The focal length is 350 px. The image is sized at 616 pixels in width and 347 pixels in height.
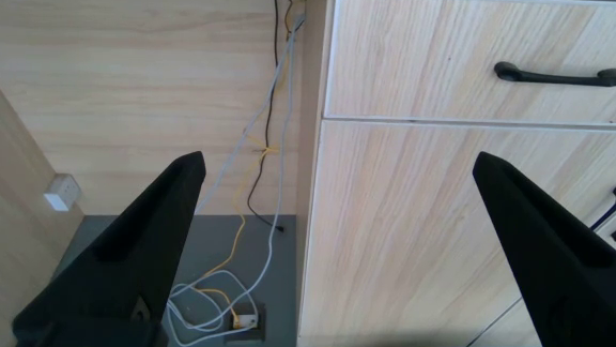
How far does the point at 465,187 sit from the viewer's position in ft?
1.47

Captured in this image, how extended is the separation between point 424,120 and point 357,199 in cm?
13.7

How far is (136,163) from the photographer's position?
3.542 ft

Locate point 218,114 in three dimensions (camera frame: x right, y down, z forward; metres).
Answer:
(-0.228, -0.149, 0.950)

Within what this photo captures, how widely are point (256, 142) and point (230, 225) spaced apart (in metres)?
0.34

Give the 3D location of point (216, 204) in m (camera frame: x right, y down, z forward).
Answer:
(-0.296, 0.104, 1.199)

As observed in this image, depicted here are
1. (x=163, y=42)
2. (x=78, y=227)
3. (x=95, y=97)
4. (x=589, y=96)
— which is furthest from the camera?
(x=78, y=227)

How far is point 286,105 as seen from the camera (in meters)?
0.92

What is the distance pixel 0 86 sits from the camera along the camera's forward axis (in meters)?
0.90

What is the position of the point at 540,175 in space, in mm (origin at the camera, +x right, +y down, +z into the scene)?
(278, 2, 431)

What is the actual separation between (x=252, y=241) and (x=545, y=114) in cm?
94.8

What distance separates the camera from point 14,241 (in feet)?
3.12

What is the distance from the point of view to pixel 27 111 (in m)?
0.95

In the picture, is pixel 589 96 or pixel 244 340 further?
pixel 244 340

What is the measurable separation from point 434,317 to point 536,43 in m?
0.57

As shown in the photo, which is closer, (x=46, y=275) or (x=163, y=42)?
(x=163, y=42)

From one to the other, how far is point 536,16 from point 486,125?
11.3 centimetres

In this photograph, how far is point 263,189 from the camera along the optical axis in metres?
1.15

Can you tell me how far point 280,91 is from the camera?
2.929 feet

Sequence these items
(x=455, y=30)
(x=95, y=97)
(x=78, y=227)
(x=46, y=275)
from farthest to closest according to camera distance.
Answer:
(x=78, y=227), (x=46, y=275), (x=95, y=97), (x=455, y=30)

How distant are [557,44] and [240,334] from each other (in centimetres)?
96.8

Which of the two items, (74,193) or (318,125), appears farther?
(74,193)

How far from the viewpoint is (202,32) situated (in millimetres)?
801
